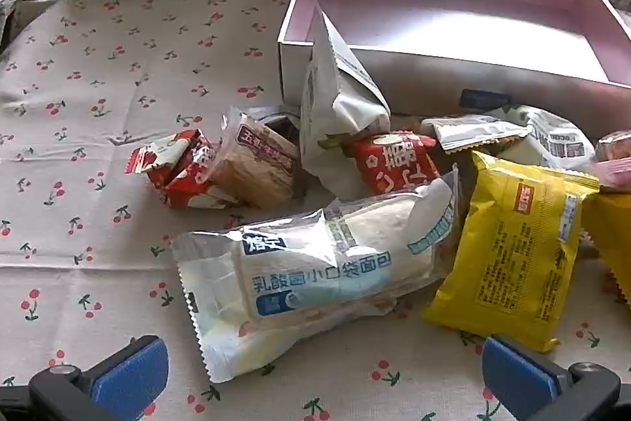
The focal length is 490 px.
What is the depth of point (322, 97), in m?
0.206
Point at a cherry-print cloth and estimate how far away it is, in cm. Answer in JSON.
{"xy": [2, 187], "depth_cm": 27.2}
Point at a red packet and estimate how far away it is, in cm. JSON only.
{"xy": [394, 164], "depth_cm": 21.3}
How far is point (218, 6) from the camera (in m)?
0.385
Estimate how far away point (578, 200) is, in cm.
19.6
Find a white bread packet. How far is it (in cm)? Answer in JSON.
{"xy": [322, 265], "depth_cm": 19.0}
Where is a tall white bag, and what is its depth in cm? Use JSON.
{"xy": [338, 109], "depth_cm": 19.8}
